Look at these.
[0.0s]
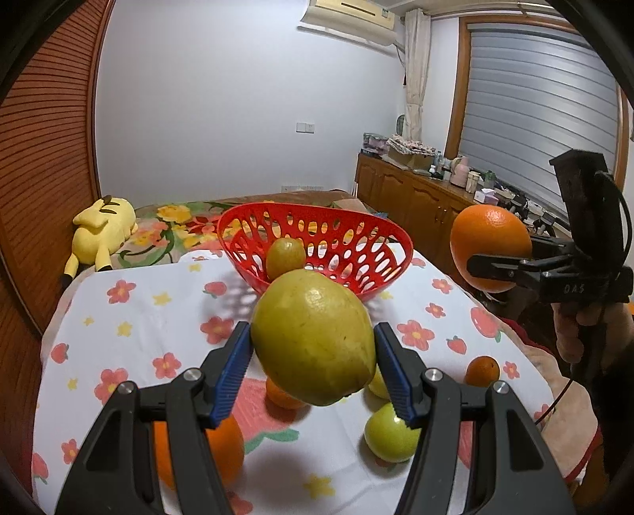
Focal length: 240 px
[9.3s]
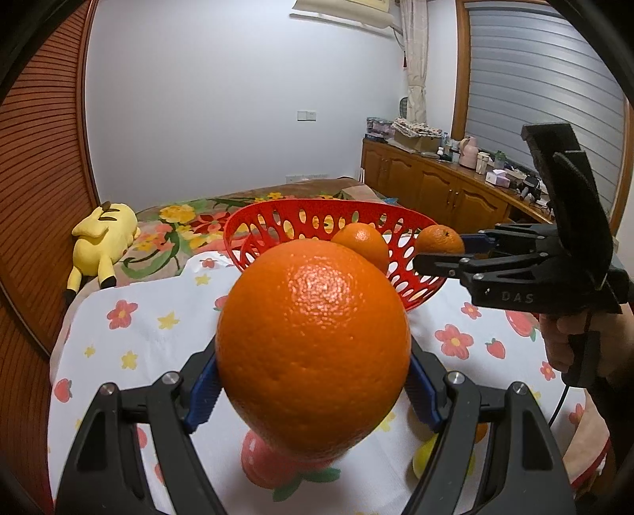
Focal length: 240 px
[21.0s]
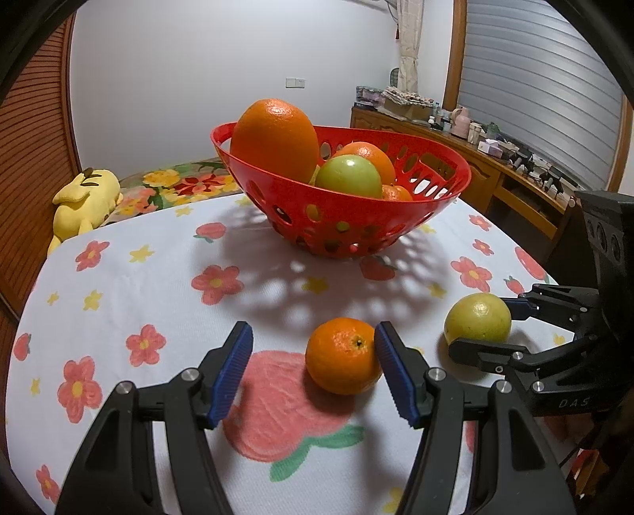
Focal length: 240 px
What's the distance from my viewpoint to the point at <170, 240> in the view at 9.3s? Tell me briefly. About 91.0cm from the camera.
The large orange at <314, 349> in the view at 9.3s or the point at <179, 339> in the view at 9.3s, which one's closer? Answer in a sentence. That's the large orange at <314, 349> in the view at 9.3s.
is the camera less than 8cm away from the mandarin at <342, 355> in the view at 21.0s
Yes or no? No
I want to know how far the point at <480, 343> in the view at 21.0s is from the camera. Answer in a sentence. The point at <480, 343> in the view at 21.0s sits about 11.8cm away.
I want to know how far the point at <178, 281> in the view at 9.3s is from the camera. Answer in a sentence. I'd say 31.6cm.
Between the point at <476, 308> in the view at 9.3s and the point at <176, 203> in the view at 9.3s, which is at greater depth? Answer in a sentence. The point at <176, 203> in the view at 9.3s is more distant.
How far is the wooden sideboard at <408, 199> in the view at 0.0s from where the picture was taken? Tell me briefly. 172.2cm.
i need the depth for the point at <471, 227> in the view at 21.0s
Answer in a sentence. The depth is 30.9cm.
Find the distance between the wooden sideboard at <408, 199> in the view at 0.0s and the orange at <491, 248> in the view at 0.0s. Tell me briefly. About 173.9cm.
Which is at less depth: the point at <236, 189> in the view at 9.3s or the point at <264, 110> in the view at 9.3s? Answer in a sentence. It looks like the point at <264, 110> in the view at 9.3s is nearer.
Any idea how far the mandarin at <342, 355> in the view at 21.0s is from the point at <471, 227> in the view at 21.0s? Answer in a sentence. I get 31.2cm.
